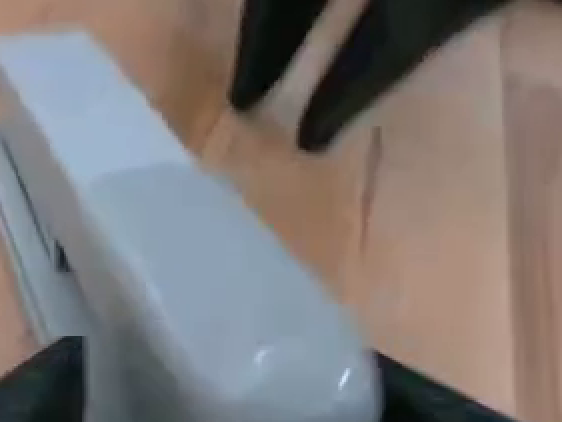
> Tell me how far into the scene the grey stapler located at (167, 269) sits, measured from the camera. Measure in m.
0.091 metres.
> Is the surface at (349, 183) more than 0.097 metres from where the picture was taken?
Yes.
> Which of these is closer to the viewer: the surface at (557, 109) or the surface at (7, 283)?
The surface at (7, 283).
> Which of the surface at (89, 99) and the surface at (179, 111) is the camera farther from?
The surface at (179, 111).
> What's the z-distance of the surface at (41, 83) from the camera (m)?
0.131 metres.
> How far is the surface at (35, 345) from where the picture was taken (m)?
0.127 metres.
